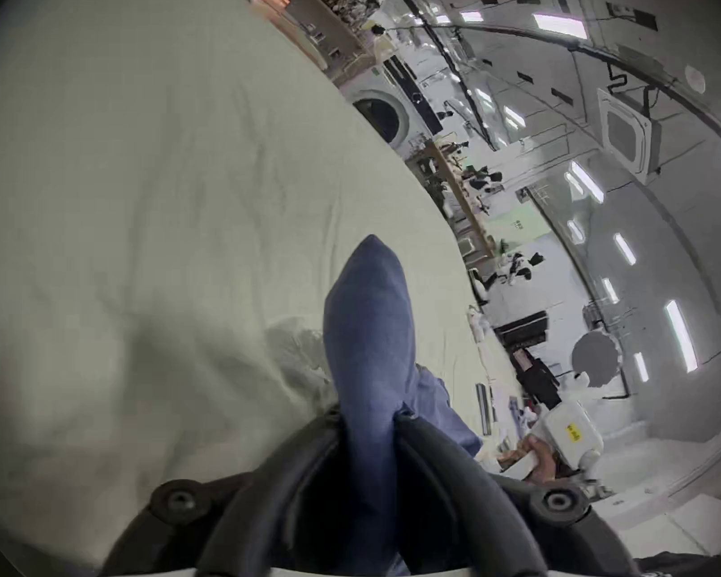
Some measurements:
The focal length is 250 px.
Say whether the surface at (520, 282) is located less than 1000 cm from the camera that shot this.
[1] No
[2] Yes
[2] Yes
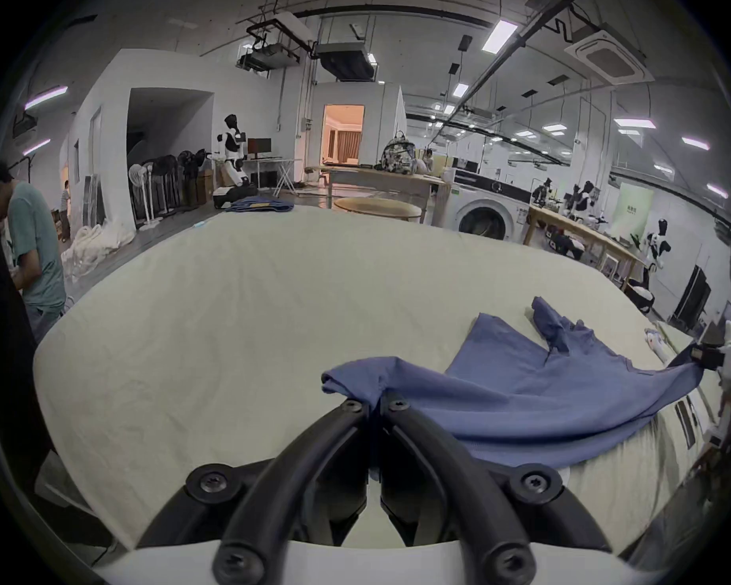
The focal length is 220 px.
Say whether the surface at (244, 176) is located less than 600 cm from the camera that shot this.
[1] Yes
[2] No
[1] Yes
